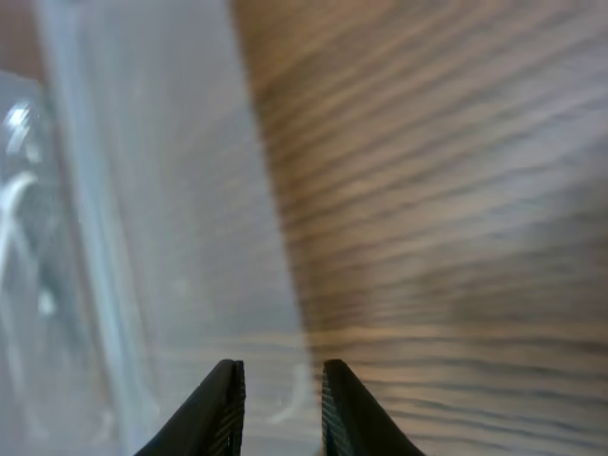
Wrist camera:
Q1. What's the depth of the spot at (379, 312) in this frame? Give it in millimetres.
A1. 170 millimetres

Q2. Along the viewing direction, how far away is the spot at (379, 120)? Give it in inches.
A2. 6 inches

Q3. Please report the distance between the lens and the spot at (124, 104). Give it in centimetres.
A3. 25 centimetres

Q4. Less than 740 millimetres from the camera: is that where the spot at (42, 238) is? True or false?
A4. true

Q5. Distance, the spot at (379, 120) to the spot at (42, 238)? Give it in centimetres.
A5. 30 centimetres

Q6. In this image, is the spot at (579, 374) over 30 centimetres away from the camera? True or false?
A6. false

